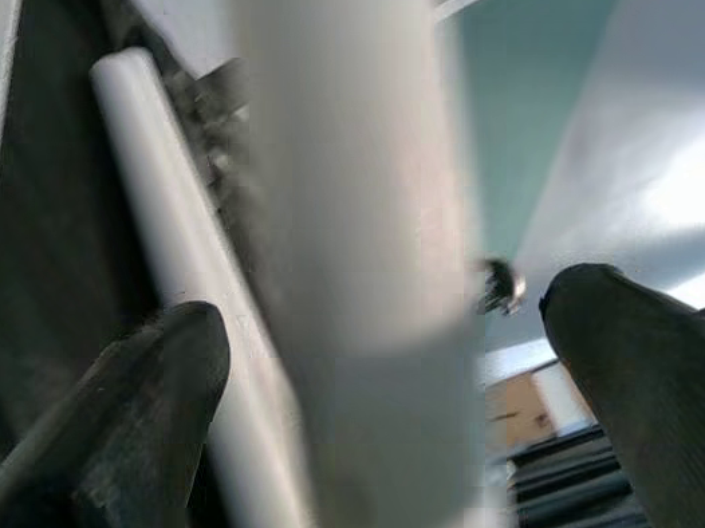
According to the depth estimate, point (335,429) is 8.3 centimeters from the camera.
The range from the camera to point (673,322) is 7.4 centimeters.
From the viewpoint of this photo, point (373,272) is 8.1 centimeters away.
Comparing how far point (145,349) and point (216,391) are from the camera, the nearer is point (145,349).
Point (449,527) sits 8.3 centimeters from the camera.
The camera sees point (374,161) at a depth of 8.0 centimeters.
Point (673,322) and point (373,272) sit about 4.1 centimeters from each other.
